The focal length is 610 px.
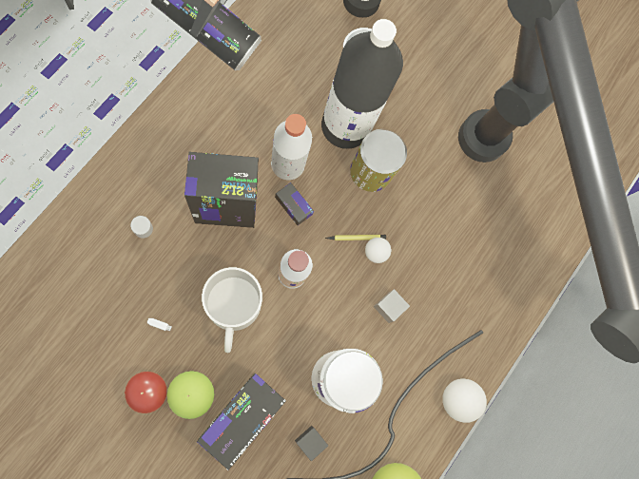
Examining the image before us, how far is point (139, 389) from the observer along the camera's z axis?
0.89 meters

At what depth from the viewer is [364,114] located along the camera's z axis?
3.026 feet

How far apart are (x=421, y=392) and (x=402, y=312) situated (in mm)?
137

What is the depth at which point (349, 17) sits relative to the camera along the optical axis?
3.674 ft

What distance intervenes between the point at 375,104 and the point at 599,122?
301 mm

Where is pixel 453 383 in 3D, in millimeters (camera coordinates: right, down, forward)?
(209, 226, 963)

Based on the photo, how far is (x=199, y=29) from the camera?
703 millimetres

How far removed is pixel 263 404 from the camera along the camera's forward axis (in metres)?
0.89

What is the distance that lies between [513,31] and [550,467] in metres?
0.85

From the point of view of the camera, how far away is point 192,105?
1.05m

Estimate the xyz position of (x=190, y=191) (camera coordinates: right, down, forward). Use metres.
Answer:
(-0.180, -0.067, 0.845)

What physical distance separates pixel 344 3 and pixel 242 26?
1.439ft

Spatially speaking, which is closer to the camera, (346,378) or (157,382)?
(346,378)

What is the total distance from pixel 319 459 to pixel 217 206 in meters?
0.43

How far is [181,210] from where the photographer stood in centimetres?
101.1

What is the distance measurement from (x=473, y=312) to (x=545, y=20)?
483 millimetres

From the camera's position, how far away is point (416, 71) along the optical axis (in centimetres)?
111.2

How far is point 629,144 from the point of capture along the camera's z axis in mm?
1130

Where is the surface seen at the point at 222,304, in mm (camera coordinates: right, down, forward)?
(-158, 106, 983)
